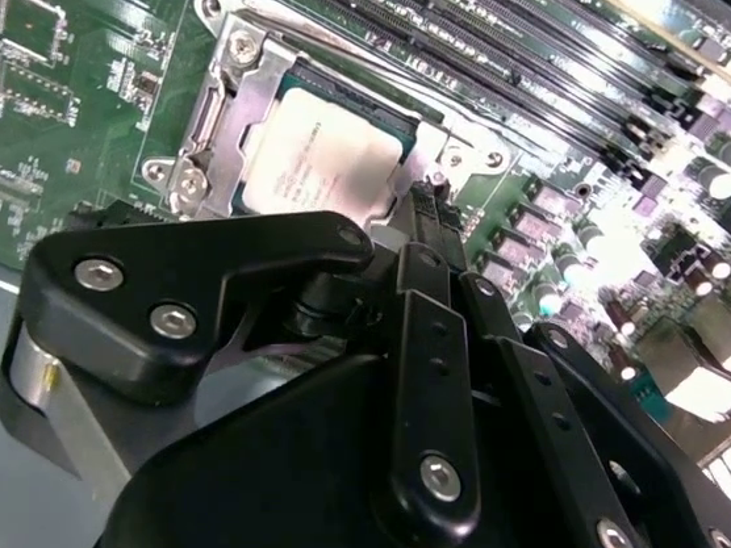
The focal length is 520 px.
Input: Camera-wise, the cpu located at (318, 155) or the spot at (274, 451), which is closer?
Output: The spot at (274, 451)
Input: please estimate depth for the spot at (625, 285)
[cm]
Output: Approximately 18.5 centimetres
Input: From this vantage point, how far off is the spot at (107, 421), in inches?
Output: Approximately 2.7 inches
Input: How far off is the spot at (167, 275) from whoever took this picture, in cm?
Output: Approximately 7.8 centimetres
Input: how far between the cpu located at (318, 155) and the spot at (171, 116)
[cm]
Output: Approximately 4.8 centimetres
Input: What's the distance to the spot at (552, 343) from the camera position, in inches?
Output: Approximately 4.5 inches
